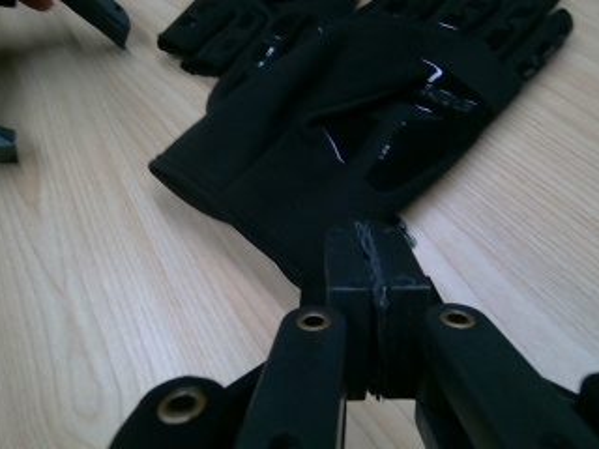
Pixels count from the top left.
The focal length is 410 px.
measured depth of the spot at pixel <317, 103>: 7.3 inches
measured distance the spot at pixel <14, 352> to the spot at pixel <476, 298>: 6.7 inches
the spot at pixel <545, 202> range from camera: 6.1 inches
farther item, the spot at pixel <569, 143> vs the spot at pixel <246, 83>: the spot at pixel <246, 83>
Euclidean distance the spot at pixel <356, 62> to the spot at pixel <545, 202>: 4.2 inches
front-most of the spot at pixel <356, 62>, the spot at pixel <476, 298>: the spot at pixel <476, 298>
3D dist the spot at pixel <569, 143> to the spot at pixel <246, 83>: 5.9 inches
